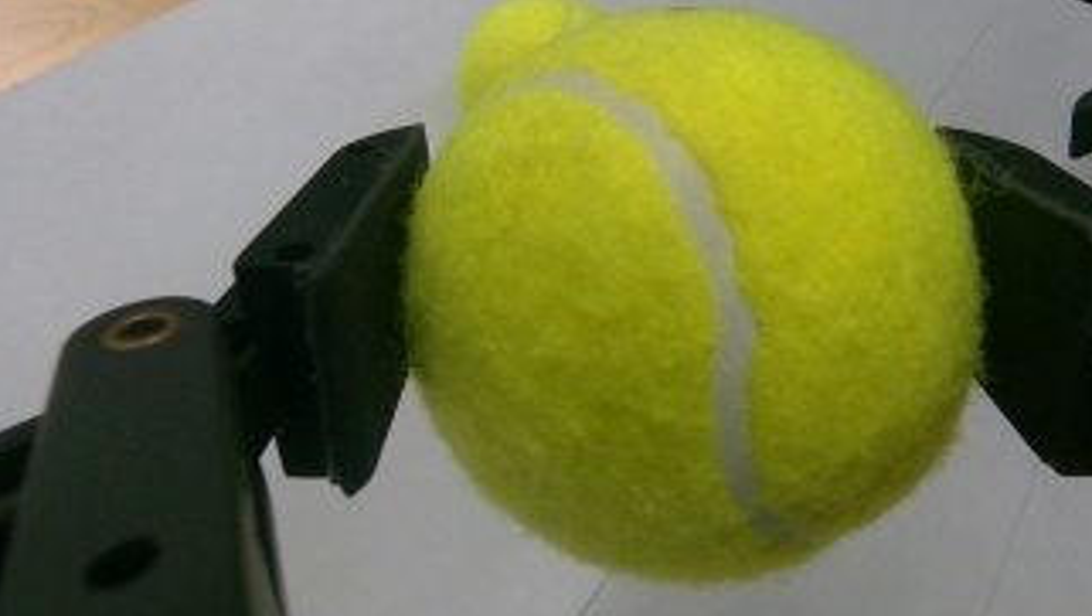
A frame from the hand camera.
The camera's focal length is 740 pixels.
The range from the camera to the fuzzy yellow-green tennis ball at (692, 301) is 7.0 centimetres.
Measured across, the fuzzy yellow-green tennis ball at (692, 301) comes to 6.4 centimetres.
